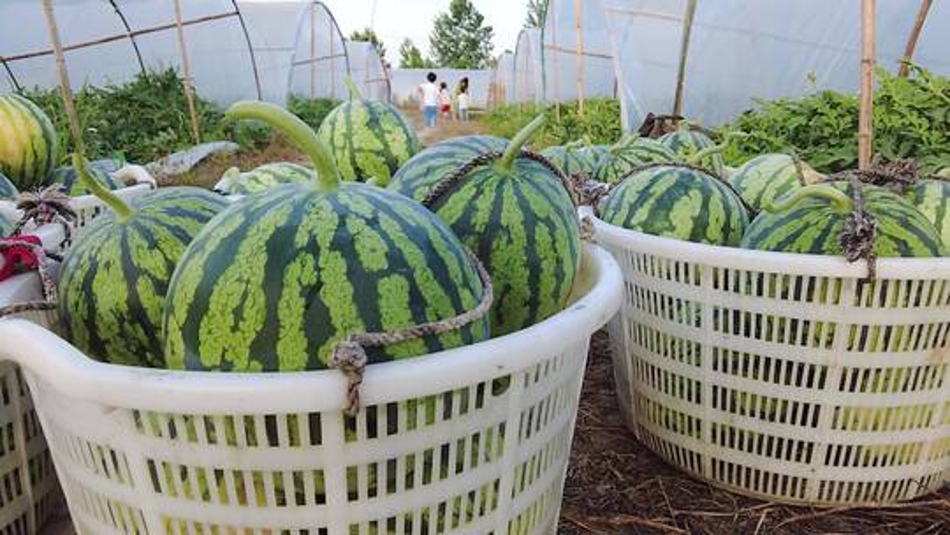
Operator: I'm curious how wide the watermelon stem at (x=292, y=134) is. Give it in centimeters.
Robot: 1.8 centimeters.
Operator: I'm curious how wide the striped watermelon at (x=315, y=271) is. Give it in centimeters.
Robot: 23.5 centimeters.
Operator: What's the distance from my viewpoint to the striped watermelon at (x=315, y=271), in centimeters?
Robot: 80.1 centimeters.
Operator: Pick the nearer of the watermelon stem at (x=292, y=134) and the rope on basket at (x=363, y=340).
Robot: The rope on basket.
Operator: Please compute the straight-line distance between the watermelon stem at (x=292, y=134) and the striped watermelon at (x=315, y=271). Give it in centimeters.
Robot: 12.3 centimeters.
